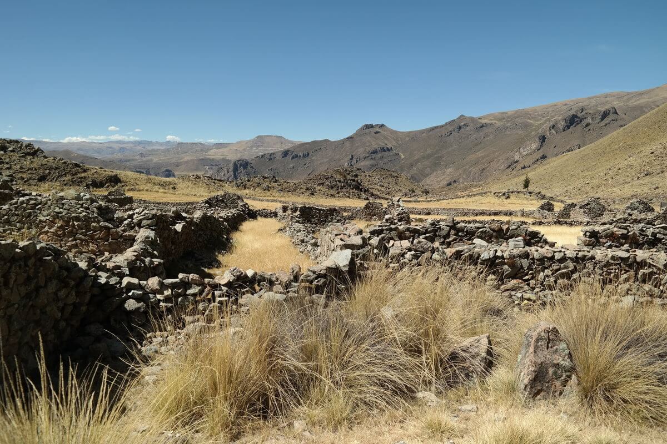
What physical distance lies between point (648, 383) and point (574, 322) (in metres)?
0.83

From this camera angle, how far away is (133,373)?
3.66m

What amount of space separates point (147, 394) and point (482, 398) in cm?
337

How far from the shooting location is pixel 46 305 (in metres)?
4.18

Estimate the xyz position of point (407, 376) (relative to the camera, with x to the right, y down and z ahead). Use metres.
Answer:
(0.83, 1.72, 3.83)

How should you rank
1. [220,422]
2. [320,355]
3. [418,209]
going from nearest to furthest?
1. [220,422]
2. [320,355]
3. [418,209]

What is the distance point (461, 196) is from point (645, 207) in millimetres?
40100

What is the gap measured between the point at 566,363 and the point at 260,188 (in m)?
65.4

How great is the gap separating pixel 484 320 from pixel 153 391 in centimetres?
420

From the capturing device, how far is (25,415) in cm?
234

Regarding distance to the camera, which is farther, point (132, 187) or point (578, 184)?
point (578, 184)

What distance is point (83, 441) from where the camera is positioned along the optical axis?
2.18 m

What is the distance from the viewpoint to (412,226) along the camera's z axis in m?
11.2

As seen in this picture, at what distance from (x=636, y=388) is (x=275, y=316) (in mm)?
3706

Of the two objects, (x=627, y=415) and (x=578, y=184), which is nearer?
(x=627, y=415)

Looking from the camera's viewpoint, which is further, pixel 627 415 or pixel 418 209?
pixel 418 209

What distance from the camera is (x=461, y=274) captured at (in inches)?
239

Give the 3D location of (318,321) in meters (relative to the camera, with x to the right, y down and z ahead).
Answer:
(-0.18, 1.19, 4.10)

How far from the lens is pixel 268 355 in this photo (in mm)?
3627

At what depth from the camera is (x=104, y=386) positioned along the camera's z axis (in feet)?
8.69

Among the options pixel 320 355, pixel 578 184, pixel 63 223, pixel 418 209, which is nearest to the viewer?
pixel 320 355

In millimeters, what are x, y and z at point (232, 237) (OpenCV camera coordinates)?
(-5652, 856, 19188)

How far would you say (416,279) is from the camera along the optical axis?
196 inches
